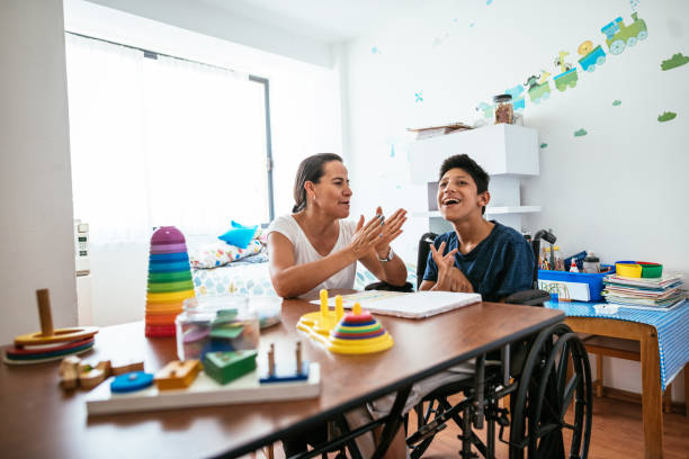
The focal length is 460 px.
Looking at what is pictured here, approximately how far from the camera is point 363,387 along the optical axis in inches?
25.7

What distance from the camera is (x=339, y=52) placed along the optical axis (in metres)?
4.06

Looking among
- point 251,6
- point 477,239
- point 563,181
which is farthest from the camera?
point 251,6

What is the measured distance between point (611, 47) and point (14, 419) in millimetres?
2855

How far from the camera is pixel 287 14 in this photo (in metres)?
3.49

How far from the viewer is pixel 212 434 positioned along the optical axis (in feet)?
1.76

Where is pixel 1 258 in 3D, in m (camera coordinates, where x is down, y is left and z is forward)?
(0.13, 1.54, 2.04)

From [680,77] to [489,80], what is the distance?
3.43 feet

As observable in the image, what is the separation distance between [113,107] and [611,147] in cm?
343

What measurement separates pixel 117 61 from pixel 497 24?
111 inches

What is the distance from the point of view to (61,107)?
2.22 meters

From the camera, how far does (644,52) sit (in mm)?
2312

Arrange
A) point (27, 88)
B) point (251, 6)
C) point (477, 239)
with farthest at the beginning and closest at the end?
point (251, 6), point (27, 88), point (477, 239)

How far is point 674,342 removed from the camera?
6.20ft

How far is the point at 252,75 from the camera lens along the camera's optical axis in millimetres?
4609

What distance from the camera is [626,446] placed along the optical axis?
1.92m

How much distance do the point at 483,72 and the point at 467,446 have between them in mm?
2486

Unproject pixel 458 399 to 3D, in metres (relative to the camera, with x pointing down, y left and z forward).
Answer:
(0.94, -0.63, 2.51)

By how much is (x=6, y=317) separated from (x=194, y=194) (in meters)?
2.07

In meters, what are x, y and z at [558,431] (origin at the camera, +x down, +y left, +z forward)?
(0.60, -0.63, 1.35)

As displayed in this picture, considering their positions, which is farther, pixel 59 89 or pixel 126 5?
pixel 126 5

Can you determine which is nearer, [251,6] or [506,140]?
[506,140]
